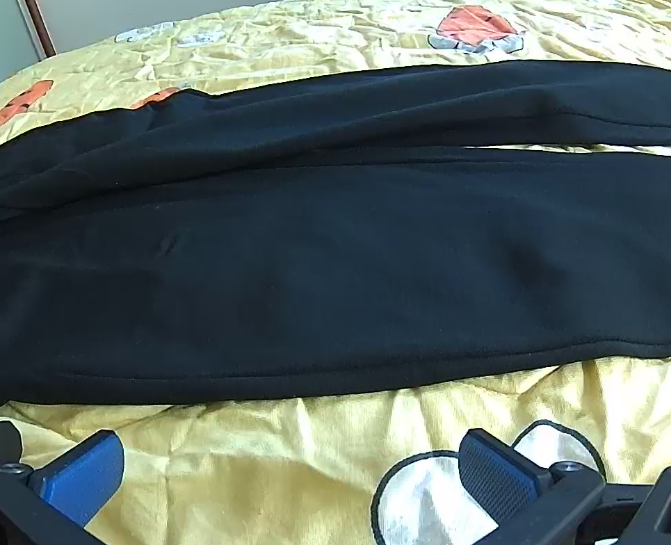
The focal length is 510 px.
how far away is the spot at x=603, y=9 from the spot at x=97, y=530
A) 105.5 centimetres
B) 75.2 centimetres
B)
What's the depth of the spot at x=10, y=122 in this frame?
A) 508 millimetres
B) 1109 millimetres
A)
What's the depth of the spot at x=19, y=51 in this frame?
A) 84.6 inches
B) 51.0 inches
B)
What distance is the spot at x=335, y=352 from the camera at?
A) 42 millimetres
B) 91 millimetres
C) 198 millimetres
C)
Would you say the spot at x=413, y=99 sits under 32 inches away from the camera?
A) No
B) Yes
B)
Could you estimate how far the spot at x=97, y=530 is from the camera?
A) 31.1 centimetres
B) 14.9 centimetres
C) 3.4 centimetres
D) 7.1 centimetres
B)
